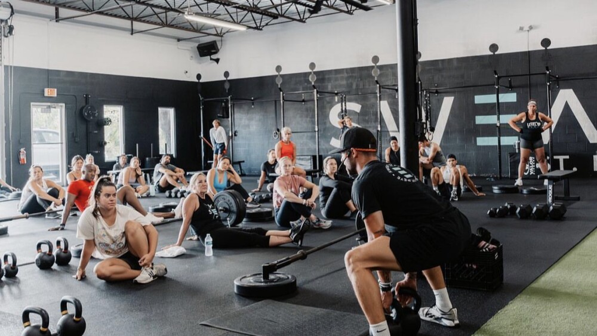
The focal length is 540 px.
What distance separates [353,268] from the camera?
2293 millimetres

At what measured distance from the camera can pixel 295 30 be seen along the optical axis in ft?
43.3

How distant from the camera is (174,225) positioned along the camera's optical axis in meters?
6.35

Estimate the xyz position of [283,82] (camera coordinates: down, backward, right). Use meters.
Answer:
(-2.12, -13.34, -0.36)

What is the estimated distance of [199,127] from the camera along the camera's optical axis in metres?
14.9

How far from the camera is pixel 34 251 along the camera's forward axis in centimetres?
514

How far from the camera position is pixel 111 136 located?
12586 mm

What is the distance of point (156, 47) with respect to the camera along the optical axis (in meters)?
13.7

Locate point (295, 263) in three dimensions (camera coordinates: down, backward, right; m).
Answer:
(0.75, -4.23, -0.03)

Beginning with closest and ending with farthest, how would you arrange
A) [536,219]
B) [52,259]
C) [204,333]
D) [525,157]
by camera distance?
1. [204,333]
2. [52,259]
3. [536,219]
4. [525,157]

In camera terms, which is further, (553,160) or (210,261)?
(553,160)

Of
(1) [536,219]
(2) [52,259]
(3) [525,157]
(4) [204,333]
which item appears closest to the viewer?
(4) [204,333]

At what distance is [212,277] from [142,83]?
1028 cm

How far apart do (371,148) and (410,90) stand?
189 cm

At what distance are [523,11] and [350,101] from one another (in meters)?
3.98

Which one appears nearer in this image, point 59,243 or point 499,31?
point 59,243

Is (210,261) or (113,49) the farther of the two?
(113,49)

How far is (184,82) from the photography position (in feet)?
47.5

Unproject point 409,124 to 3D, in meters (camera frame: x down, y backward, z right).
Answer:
(-0.34, -4.26, 0.87)

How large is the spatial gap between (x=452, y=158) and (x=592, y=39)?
163 inches

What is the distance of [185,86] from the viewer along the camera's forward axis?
14.5 meters

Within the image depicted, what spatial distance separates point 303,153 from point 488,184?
4.94 meters

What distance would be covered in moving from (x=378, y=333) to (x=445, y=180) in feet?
19.6
